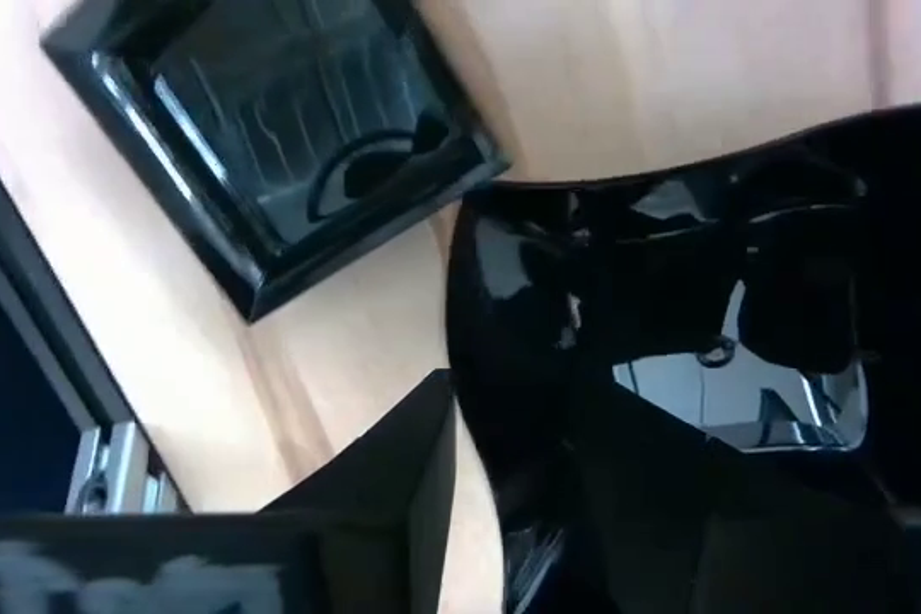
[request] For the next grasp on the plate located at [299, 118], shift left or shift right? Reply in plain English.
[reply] To reach the plate located at [299, 118], the hand has to go left.
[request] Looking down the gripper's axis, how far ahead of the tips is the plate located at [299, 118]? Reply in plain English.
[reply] Projected onto the approach axis, the distance from the fingertips to the plate located at [299, 118] comes to 1.4 centimetres.
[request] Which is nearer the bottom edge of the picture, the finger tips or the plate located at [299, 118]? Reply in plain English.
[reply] The finger tips are nearer the bottom of the picture than the plate located at [299, 118].
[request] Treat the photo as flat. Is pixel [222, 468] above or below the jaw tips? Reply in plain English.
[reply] Pixel [222, 468] appears below the jaw tips in the photo.
